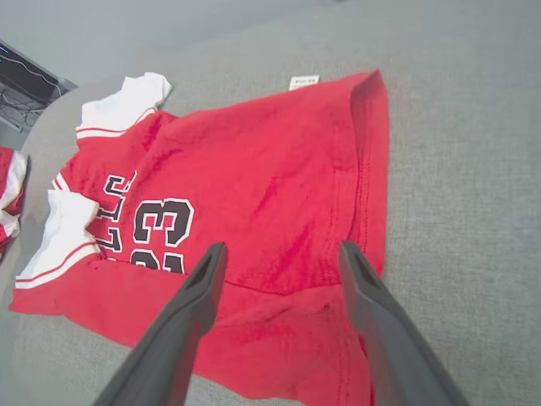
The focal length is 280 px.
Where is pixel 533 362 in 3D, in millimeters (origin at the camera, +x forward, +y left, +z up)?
(118, -126, -75)

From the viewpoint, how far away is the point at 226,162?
0.23 m

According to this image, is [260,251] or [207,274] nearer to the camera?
[207,274]

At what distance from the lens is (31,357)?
0.31 metres

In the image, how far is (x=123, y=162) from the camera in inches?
11.43

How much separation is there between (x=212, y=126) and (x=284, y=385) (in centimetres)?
19.9

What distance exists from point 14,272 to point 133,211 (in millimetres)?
268

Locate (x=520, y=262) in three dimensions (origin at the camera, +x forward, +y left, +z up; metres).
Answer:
(0.133, -0.128, -0.030)

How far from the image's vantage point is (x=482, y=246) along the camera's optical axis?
143mm

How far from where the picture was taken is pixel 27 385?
0.989ft

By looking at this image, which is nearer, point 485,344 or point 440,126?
point 485,344

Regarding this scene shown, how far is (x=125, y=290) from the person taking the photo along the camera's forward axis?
0.23 m

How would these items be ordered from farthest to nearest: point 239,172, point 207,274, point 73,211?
point 73,211 > point 239,172 > point 207,274

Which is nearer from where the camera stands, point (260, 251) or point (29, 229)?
point (260, 251)

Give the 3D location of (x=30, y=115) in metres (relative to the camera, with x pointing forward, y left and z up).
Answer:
(1.663, 1.409, 0.510)

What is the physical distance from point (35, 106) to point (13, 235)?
166.4 cm

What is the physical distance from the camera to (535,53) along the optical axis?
0.17 meters

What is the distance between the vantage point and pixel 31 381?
298 millimetres

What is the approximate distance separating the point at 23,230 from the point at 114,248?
0.788ft

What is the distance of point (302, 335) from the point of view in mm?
155

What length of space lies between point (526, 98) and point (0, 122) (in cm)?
281.6

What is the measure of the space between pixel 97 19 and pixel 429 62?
805 millimetres

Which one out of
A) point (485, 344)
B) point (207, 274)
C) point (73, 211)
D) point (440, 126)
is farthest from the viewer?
point (73, 211)
